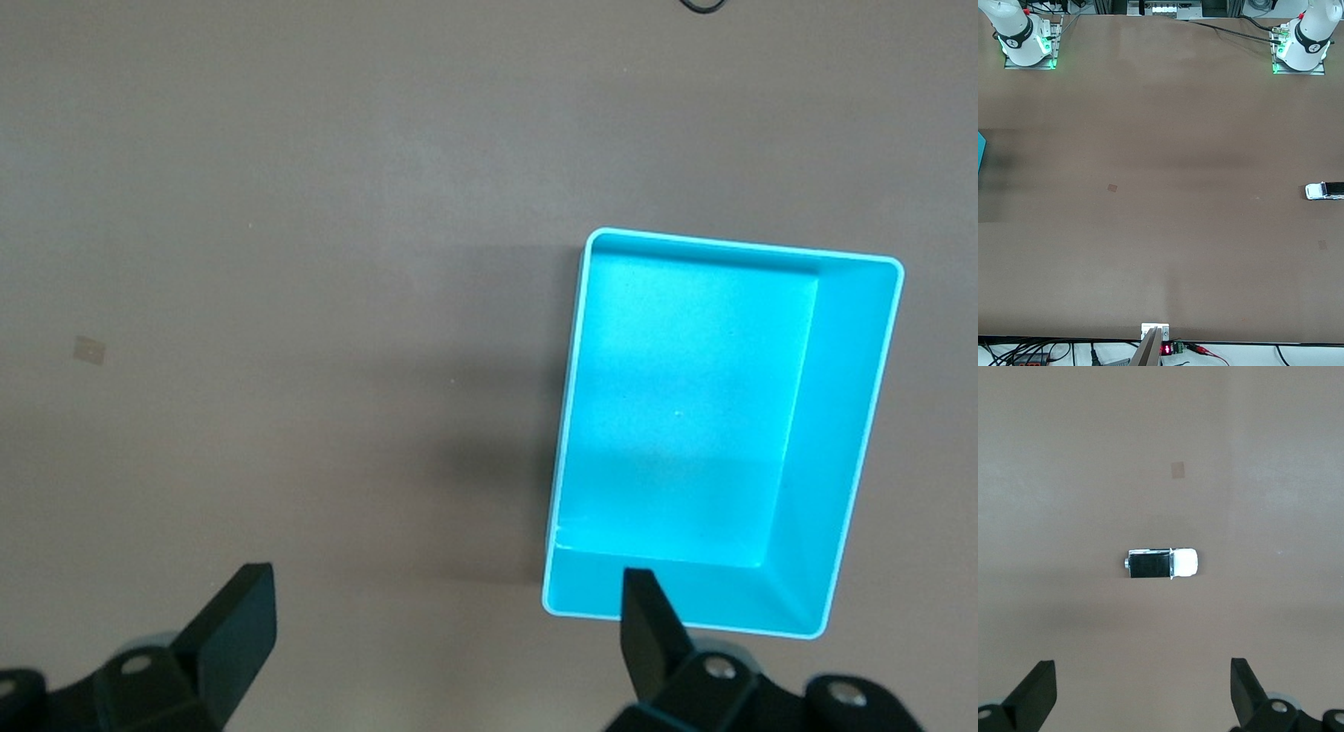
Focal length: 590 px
(1) What's the lateral misalignment of the turquoise bin at x=688, y=411 relative to the jaws? In centimetres, please. Round it.
Solution: right by 20cm
(2) What's the forward offset of the turquoise bin at x=688, y=411 from the fingertips along the tool axis? In centimetres, please. Round it.
Solution: approximately 39cm
